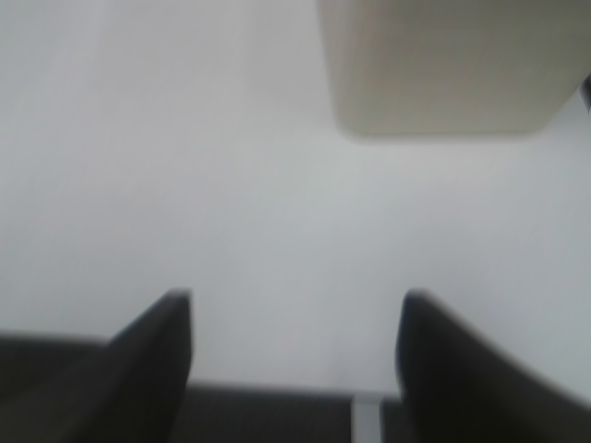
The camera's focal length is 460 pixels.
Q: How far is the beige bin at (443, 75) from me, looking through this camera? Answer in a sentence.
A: The beige bin at (443, 75) is at a depth of 38.1 cm.
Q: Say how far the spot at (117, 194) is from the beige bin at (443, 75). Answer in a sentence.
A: The real-world distance between the spot at (117, 194) and the beige bin at (443, 75) is approximately 29.9 cm.
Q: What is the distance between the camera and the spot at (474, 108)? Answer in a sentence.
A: Judging by eye, the spot at (474, 108) is 42.5 cm from the camera.
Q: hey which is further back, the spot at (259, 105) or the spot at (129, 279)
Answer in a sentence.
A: Measured from the camera, the farther of the spot at (259, 105) and the spot at (129, 279) is the spot at (259, 105).
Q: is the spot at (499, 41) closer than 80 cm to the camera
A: Yes.
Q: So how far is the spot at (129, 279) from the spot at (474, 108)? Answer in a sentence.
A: The spot at (474, 108) lies at a distance from the spot at (129, 279) of about 33.4 cm.
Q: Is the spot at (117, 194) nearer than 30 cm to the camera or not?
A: No.
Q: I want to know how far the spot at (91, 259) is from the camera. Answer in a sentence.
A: The spot at (91, 259) sits 37.8 cm from the camera.
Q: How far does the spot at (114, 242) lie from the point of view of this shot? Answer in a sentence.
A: The spot at (114, 242) lies at roughly 38.7 cm from the camera.
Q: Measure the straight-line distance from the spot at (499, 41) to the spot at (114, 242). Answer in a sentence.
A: The 3D distance between the spot at (499, 41) and the spot at (114, 242) comes to 34.2 cm.
